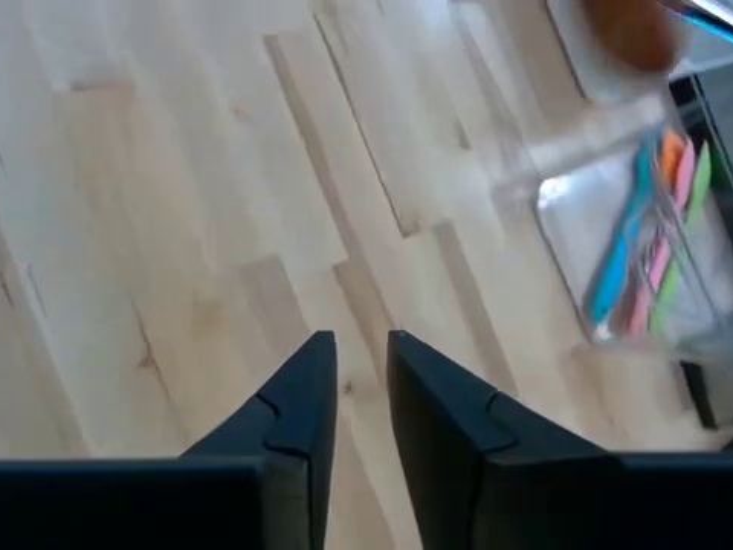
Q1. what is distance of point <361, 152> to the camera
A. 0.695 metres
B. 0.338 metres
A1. B. 0.338 metres

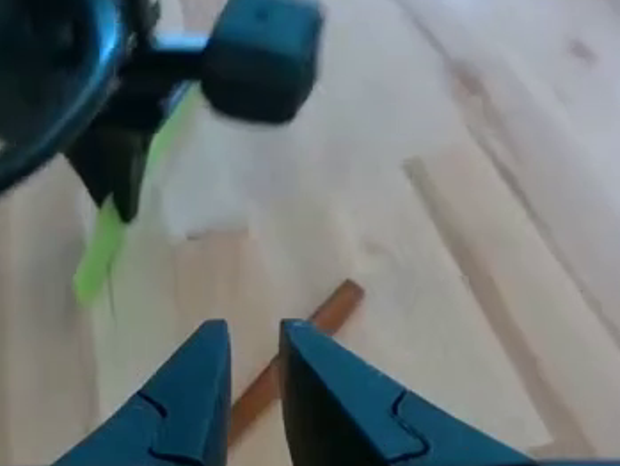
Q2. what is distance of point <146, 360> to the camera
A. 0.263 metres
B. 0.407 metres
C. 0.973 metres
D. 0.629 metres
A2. A. 0.263 metres

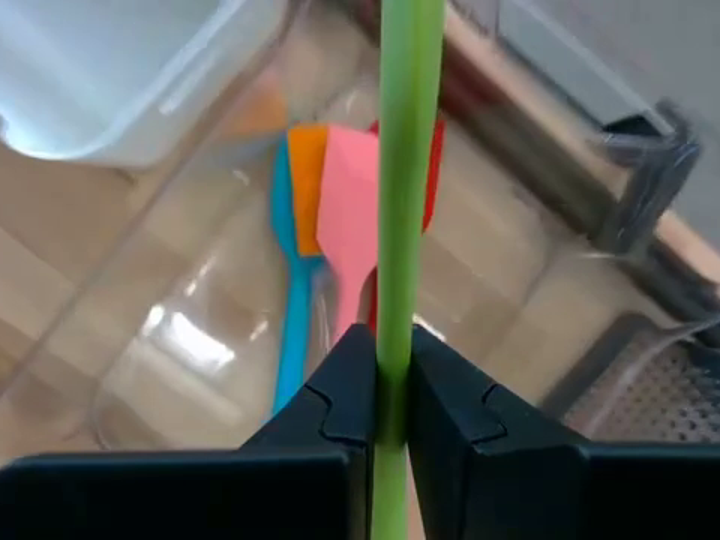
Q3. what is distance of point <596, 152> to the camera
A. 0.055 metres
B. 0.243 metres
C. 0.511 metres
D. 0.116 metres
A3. B. 0.243 metres

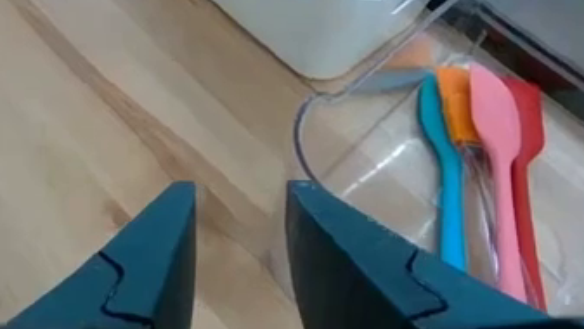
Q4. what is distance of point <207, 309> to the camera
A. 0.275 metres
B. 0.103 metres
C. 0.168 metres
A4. A. 0.275 metres

